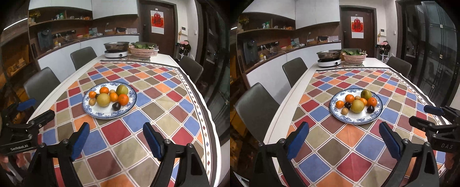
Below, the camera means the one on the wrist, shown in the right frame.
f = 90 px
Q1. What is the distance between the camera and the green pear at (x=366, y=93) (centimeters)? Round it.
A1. Estimated at 36 centimeters.

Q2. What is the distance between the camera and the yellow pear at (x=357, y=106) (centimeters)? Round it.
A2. Estimated at 30 centimeters.

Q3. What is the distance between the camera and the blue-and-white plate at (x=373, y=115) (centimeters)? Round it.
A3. Estimated at 30 centimeters.

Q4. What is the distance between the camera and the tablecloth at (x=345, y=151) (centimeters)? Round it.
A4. Estimated at 21 centimeters.

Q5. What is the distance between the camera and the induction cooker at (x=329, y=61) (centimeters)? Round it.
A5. Estimated at 77 centimeters.

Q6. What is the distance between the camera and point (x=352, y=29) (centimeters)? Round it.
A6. Estimated at 183 centimeters.

